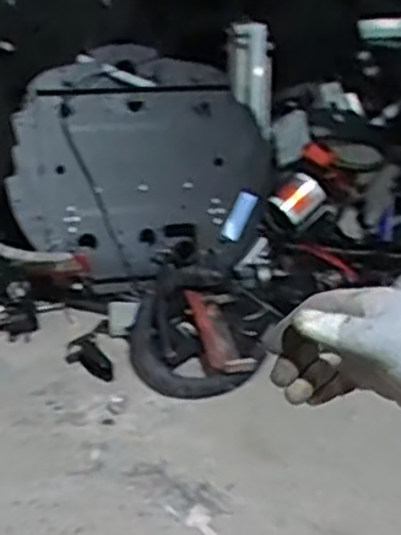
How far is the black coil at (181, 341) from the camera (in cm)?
140.0
